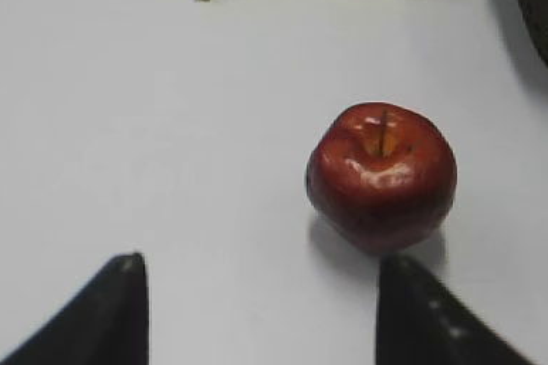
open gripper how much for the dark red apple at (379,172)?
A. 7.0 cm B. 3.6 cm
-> A. 7.0 cm
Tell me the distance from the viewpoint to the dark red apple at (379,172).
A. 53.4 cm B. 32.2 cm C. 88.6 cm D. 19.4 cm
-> B. 32.2 cm
